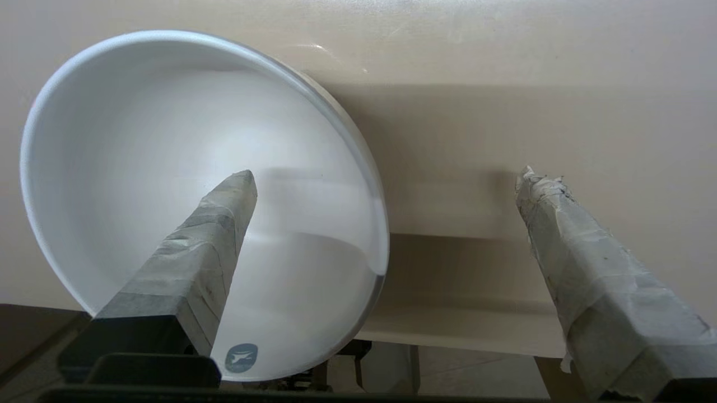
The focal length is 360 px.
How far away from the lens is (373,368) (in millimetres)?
1113

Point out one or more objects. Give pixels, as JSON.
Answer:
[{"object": "counter", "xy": [504, 84]}, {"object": "dish", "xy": [140, 168]}]

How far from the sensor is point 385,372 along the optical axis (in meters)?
1.094

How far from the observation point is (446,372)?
4.581 ft

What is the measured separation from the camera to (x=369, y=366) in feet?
3.667

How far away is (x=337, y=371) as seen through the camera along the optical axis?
1.424m

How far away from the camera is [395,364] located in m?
1.070

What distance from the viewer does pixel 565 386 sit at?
54.7 cm

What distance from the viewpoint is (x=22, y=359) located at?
1.037 meters
